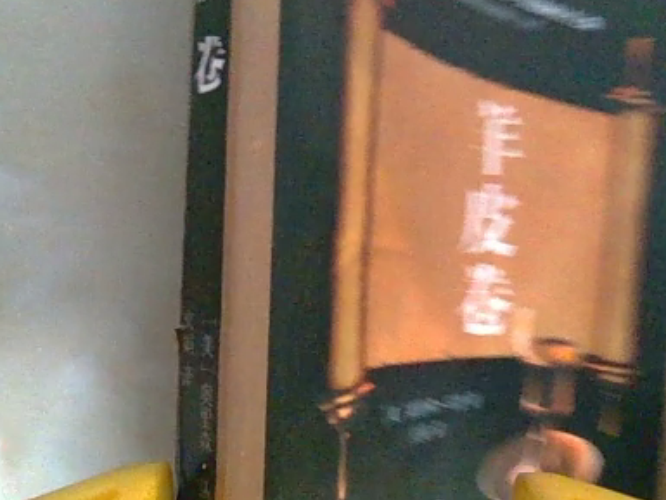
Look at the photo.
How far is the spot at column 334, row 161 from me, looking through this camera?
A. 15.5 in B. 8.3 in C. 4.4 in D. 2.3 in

C. 4.4 in

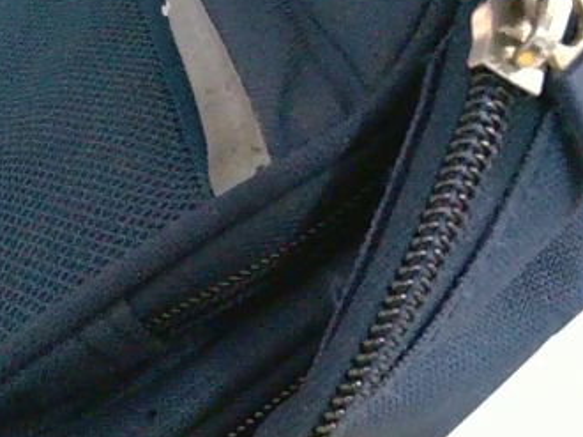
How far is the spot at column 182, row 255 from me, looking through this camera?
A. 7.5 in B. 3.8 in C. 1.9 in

B. 3.8 in

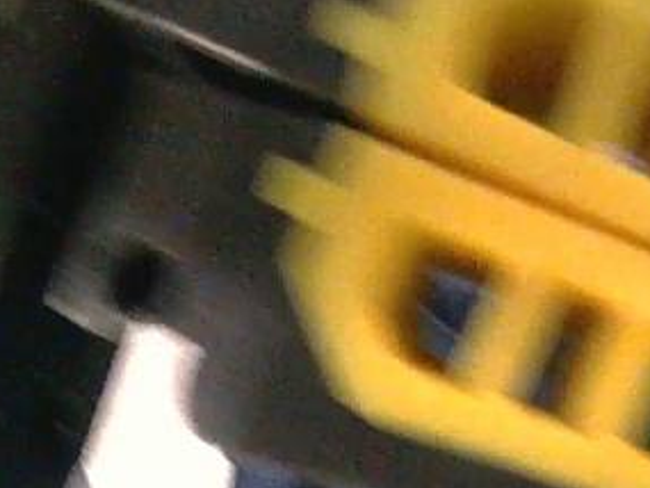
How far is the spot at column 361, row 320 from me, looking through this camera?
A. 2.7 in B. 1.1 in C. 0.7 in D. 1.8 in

A. 2.7 in

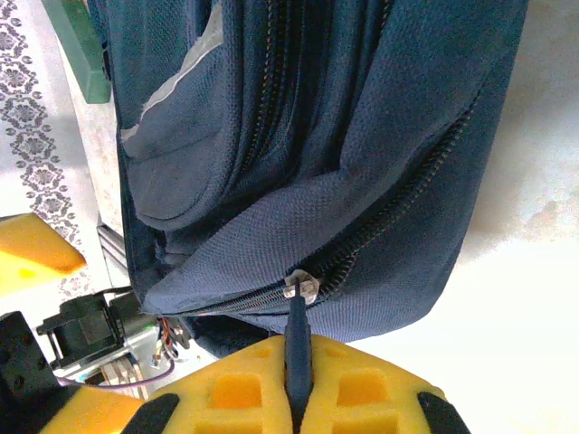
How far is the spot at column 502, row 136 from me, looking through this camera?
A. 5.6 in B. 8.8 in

A. 5.6 in

